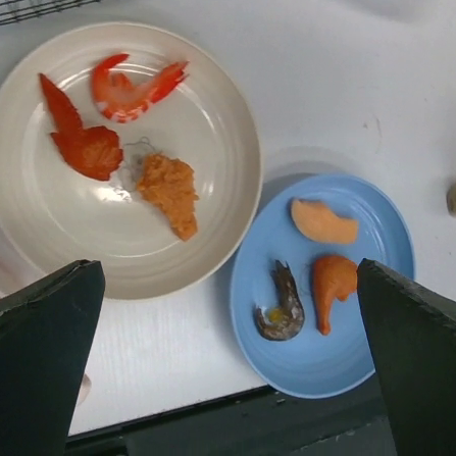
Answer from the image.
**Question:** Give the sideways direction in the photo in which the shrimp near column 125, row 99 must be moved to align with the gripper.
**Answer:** right

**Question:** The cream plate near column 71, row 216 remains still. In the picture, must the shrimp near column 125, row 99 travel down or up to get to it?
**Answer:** down

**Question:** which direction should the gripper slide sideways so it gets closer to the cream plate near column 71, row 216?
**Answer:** left

